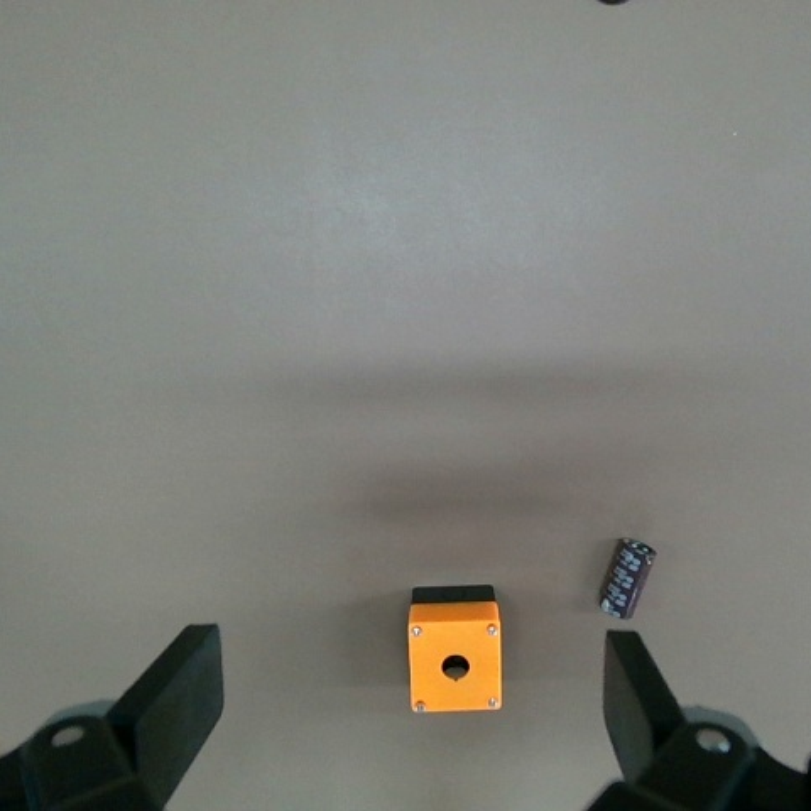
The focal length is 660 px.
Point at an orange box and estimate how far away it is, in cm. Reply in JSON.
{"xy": [455, 651], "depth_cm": 51.1}
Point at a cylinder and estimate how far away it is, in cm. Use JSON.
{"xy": [627, 576], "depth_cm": 54.2}
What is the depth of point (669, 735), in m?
0.11
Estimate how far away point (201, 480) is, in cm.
54.2
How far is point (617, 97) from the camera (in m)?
0.49
